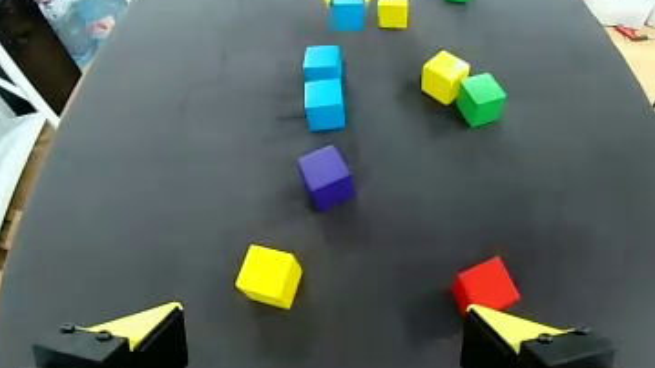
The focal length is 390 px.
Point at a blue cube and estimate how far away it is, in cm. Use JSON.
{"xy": [323, 93], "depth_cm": 30.9}
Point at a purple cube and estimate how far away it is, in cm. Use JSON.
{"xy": [327, 175], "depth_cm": 26.5}
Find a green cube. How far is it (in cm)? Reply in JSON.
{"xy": [480, 99], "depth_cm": 28.5}
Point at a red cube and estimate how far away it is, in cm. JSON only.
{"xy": [484, 285], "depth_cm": 20.8}
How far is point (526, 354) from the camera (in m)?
0.068
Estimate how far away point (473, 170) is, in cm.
28.5
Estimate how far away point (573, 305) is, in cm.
21.3
